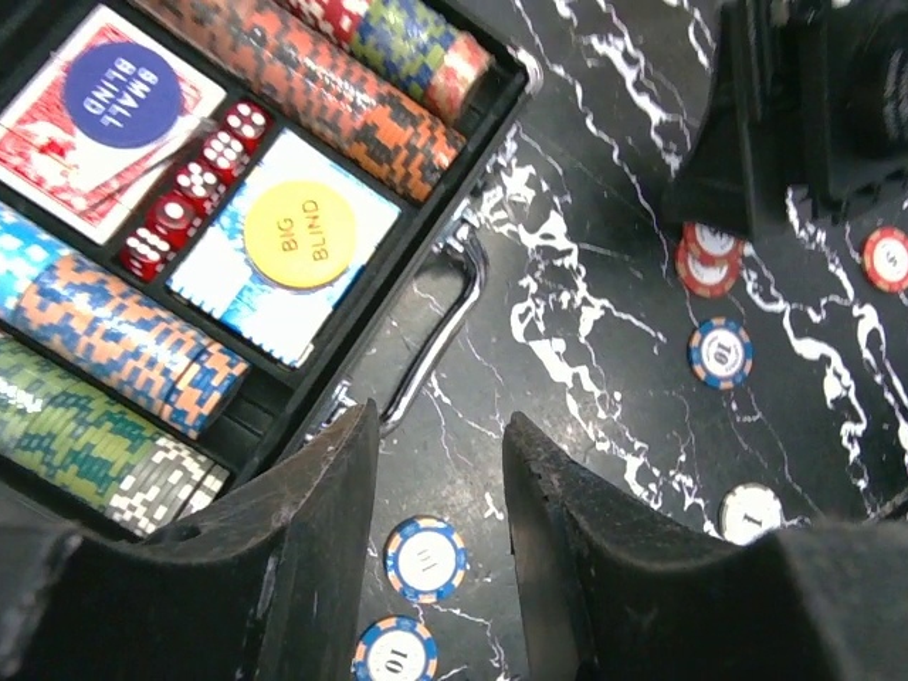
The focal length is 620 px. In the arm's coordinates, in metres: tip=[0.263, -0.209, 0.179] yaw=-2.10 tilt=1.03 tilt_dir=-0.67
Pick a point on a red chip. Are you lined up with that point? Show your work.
Red chip: at (888, 251)
Where the gripper would land if lowered vertically: (367, 424)
Gap right in the image ≈ 0.323 m
Gap up in the image ≈ 0.108 m
Image right, in the arm's axes = (cos(yaw), sin(yaw)) = (cos(-2.10), sin(-2.10)) = (-0.505, -0.863)
Image up, in the arm's axes = (-sin(yaw), cos(yaw)) = (0.863, -0.505)
Move = gap right × image right + gap up × image up = 0.323 × (-0.505, -0.863) + 0.108 × (0.863, -0.505) = (-0.070, -0.333) m
New position = tip + move = (0.263, -0.209) + (-0.070, -0.333) = (0.193, -0.542) m
Distance to move = √((-0.070)² + (-0.333)²) = 0.340 m
Lined up (within 0.02 m)? 0.340 ≥ 0.02, so no
